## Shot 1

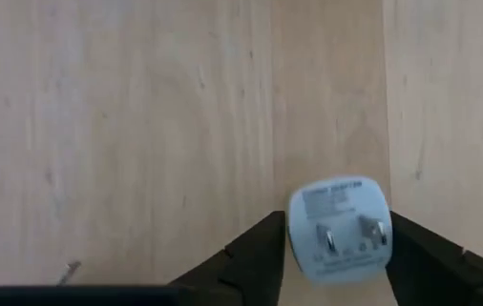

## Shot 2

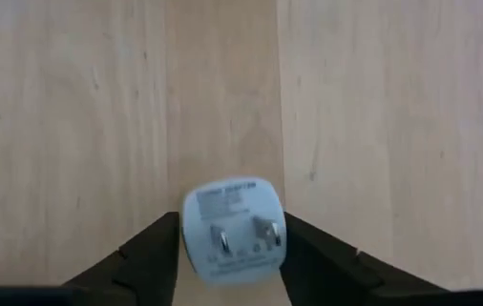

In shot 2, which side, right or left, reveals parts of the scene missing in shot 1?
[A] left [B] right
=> B
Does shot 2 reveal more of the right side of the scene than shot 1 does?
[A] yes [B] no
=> A
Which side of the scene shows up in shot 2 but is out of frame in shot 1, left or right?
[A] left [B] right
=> B
